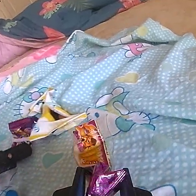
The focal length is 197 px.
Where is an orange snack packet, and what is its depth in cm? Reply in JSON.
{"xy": [89, 146], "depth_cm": 15.4}
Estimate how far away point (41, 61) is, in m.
0.405
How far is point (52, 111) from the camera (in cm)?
26.0
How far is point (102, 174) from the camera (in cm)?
11.0
